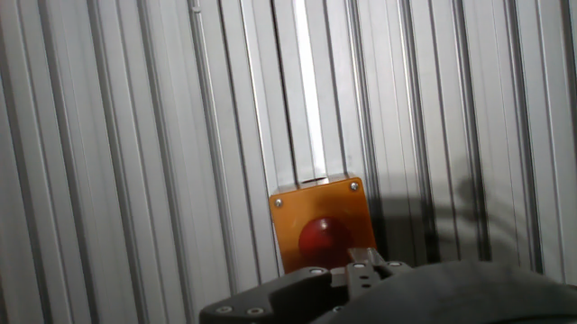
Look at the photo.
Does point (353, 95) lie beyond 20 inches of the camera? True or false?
false
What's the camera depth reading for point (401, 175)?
Roughly 14.2 inches.
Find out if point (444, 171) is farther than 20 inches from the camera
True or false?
false
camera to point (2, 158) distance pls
Depth: 14.7 inches.
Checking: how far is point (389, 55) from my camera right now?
Maybe 14.0 inches.
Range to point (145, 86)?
14.4 inches, roughly.
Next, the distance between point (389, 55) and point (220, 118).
The distance is about 6.3 inches.
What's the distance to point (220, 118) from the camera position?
14.4 inches from the camera.
